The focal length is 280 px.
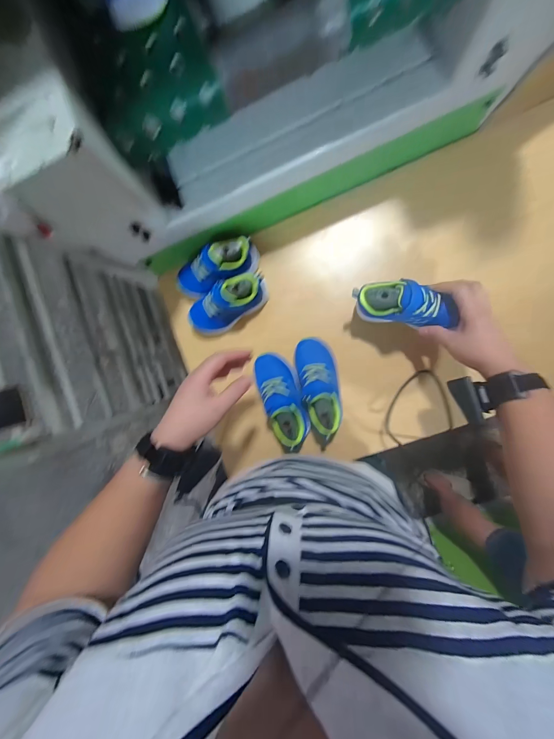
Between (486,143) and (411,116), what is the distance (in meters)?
0.172

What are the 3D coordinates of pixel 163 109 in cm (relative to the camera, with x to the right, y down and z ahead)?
(-12.6, -28.9, 31.6)

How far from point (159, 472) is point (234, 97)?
0.433 meters

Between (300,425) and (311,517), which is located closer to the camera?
(311,517)

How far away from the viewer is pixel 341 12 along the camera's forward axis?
0.939 ft

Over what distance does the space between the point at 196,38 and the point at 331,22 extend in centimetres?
14.1

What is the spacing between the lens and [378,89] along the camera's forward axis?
15.52 inches

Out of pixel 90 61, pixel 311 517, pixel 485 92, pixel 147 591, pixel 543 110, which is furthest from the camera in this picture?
pixel 543 110

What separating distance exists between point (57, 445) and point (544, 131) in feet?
6.520

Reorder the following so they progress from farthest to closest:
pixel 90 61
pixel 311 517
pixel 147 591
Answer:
pixel 90 61, pixel 311 517, pixel 147 591

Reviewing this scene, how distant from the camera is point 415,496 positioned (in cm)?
121.8

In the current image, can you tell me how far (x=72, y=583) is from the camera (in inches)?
11.55

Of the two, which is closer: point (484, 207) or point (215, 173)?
point (215, 173)

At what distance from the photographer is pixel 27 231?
0.326 metres

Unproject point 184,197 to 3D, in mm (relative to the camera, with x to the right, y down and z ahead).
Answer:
(-139, -260, 429)

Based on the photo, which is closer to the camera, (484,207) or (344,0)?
(344,0)

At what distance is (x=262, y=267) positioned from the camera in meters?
0.531

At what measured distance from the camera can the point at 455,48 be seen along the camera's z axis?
34.4cm

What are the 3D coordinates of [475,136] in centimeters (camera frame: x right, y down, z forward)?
(33.5, -39.3, 47.9)

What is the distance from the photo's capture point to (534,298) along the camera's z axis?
1.633ft

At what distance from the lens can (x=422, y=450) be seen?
4.059 feet

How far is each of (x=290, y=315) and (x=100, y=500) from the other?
40.3cm

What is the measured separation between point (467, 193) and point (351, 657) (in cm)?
64.1
